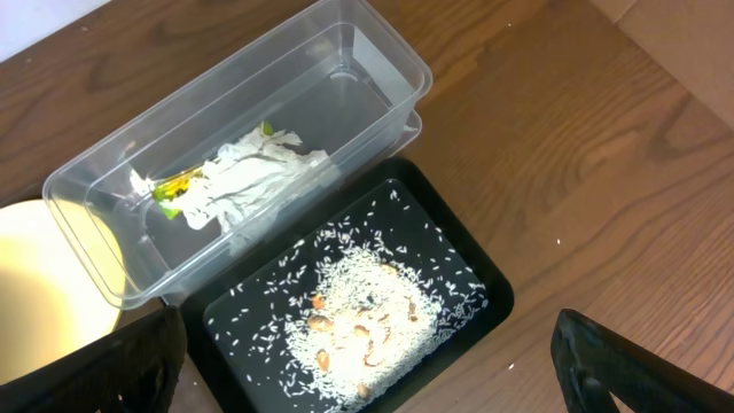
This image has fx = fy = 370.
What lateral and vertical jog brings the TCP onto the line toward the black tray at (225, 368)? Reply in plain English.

Shift it 5.3 inches to the left and 8.7 inches down.

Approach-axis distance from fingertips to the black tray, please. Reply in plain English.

7.4 inches ahead.

